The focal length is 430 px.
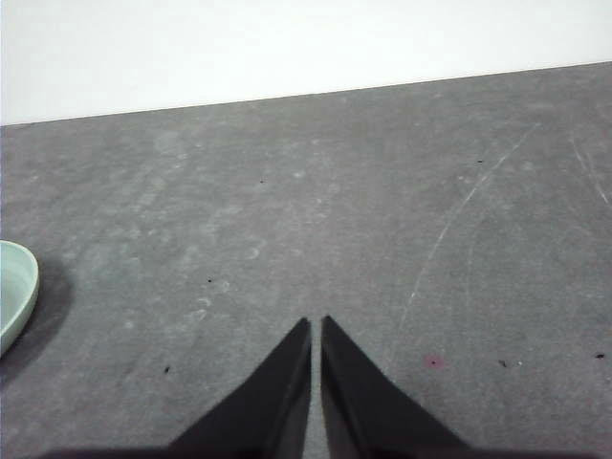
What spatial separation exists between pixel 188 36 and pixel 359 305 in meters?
0.54

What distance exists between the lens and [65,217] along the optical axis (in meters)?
0.44

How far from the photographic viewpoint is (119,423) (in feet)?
0.77

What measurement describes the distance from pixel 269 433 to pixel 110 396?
0.22 m

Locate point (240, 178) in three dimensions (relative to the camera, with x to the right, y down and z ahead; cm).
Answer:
(-8.0, -5.5, 47.2)

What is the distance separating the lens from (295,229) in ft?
1.24

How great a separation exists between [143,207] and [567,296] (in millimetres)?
378

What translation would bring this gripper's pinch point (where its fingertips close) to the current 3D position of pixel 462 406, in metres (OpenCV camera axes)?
(0.076, 0.062, 0.100)

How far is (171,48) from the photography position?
65.8cm

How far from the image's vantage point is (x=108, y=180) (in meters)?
0.50

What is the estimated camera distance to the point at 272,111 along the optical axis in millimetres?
647

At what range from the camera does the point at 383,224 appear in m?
0.37

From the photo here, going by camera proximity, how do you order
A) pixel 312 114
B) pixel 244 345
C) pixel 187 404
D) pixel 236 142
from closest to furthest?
pixel 187 404 → pixel 244 345 → pixel 236 142 → pixel 312 114

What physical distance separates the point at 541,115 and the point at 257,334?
1.462ft

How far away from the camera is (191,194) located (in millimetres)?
454

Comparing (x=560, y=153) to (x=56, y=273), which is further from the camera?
(x=560, y=153)

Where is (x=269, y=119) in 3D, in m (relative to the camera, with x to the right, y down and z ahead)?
(-0.064, -0.158, 0.623)

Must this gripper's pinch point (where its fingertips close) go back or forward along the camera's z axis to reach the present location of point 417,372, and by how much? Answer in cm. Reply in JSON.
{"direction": "forward", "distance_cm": 12.0}

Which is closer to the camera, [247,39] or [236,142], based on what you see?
[236,142]

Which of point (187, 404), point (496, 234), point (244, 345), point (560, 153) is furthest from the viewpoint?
point (560, 153)

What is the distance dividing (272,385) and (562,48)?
74.5 centimetres

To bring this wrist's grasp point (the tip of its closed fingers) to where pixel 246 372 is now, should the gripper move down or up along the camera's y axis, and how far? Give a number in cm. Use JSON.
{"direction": "down", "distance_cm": 5.5}

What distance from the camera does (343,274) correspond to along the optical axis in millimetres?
320

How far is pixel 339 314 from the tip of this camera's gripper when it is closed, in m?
0.17

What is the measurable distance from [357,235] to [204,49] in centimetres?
45.6

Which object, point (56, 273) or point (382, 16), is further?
point (382, 16)

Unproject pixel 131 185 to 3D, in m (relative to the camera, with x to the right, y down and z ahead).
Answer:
(-0.204, -0.047, 0.485)
